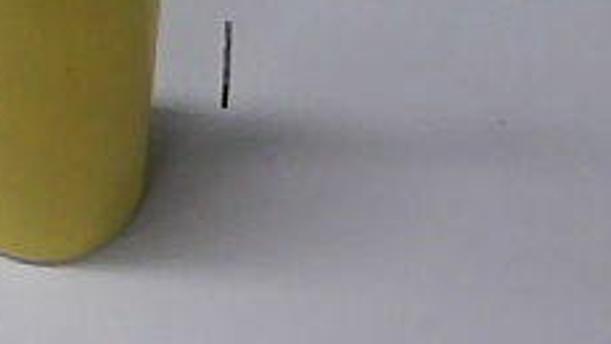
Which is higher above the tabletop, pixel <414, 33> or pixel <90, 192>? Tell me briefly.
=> Pixel <90, 192> is higher.
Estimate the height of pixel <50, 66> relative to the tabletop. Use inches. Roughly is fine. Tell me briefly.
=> Its height is 4 in.
